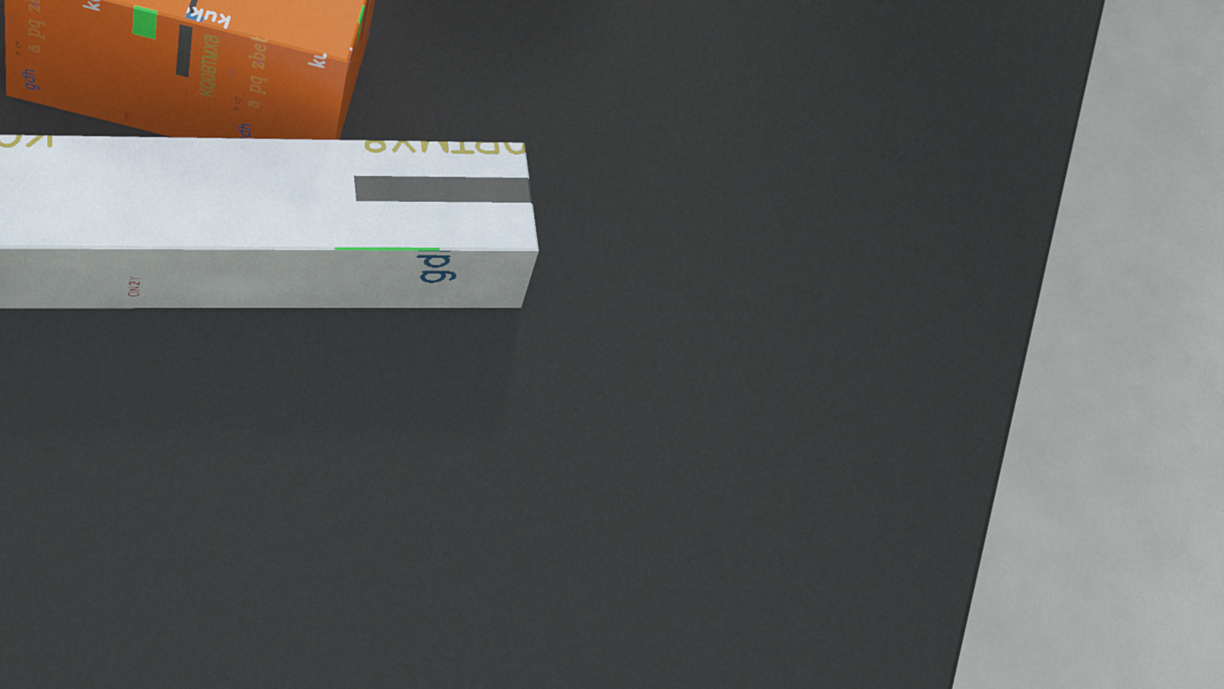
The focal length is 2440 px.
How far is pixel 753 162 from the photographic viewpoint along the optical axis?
93.9cm

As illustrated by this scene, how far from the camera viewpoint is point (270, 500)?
2.695 feet

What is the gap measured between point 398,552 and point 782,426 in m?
0.150

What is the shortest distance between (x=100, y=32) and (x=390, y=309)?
13.9 centimetres

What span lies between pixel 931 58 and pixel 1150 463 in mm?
742

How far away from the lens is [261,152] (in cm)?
84.8

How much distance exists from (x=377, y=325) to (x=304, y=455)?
6.0cm

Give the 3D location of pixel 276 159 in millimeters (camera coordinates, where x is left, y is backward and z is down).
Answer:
(117, -848, -64)

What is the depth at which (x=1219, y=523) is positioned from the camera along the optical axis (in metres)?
1.645

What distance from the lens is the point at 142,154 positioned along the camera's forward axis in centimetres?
83.8

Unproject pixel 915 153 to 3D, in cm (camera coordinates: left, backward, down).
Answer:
(-11.9, -95.7, -7.5)

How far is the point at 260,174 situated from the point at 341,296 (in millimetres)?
52

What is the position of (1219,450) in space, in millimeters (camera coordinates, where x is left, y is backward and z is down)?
(-418, -1677, 73)

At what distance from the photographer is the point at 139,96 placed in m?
0.874

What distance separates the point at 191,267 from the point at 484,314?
109 millimetres

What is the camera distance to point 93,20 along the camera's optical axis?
0.842 meters

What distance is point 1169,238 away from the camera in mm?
1768

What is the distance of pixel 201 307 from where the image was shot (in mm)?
854
